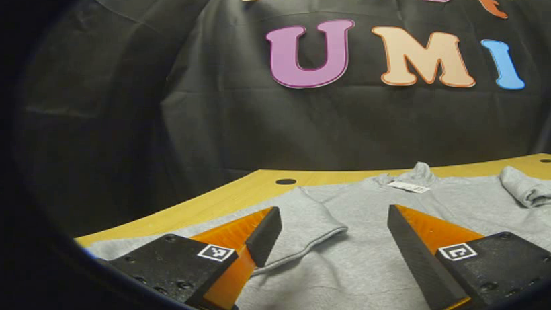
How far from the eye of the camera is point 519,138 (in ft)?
1.255

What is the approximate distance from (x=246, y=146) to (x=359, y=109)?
38.8 cm

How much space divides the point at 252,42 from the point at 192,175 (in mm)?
563

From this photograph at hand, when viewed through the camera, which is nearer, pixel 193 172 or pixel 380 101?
pixel 380 101

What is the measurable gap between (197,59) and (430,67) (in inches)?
31.99

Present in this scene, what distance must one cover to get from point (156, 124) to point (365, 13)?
867 mm

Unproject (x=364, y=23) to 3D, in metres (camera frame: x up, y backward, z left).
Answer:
(0.474, -0.515, -0.255)

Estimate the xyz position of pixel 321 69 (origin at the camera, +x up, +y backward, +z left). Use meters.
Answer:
(0.285, -0.574, -0.126)

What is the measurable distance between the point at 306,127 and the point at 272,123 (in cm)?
11.0

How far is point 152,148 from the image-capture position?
28.65 inches

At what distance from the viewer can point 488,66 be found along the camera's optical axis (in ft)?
1.317

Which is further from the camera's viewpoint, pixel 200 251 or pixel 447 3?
pixel 447 3

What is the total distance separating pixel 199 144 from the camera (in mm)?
737

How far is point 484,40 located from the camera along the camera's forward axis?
0.383m

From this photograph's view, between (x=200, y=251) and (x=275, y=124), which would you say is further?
(x=275, y=124)

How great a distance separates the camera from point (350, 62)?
54.8 centimetres

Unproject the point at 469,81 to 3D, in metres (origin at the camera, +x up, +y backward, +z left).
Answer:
(0.262, -0.443, -0.615)

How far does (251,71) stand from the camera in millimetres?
650

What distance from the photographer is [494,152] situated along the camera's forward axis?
0.442m

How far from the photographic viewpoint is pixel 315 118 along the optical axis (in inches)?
24.64

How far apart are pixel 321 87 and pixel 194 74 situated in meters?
0.467
